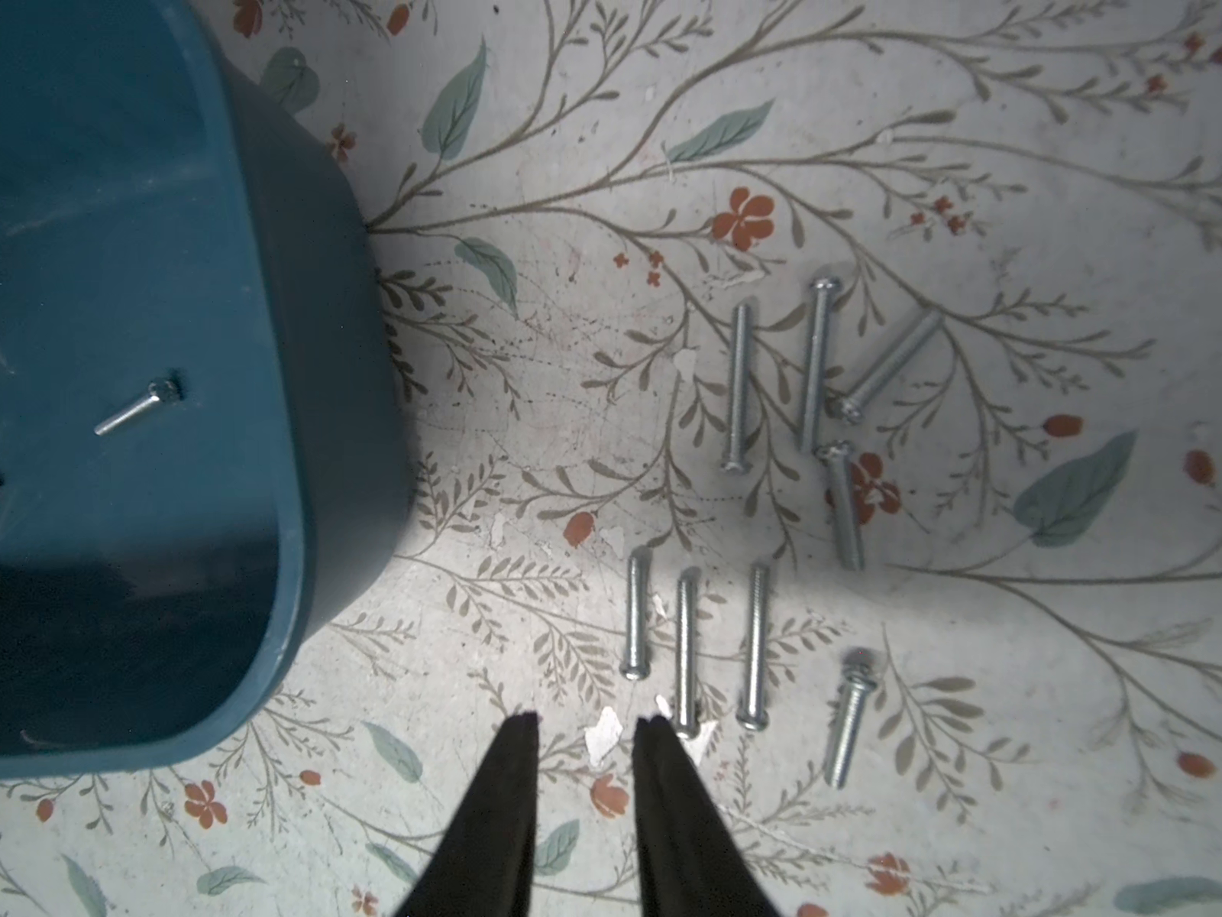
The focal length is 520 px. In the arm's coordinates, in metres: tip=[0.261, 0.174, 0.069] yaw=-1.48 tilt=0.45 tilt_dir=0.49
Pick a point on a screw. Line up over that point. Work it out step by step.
Screw: pixel (859, 685)
Going straight down, the gripper lands at: (634, 623)
Offset right in the picture: about 0.061 m
Offset up in the picture: about -0.010 m
Picture right, in the arm's axes = (cos(yaw), sin(yaw)) = (cos(-1.48), sin(-1.48)) = (0.091, -0.996)
Picture up, in the arm's axes = (-sin(yaw), cos(yaw)) = (0.996, 0.091)
Move = offset right * picture right + offset up * picture up = 0.061 * (0.091, -0.996) + (-0.010) * (0.996, 0.091) = (-0.004, -0.062) m
Goal = tip + move = (0.261, 0.174) + (-0.004, -0.062) = (0.257, 0.112) m
Distance to move = sqrt((-0.004)^2 + (-0.062)^2) = 0.062 m
Lined up to begin with (within 0.02 m)? 0.062 >= 0.02, so no
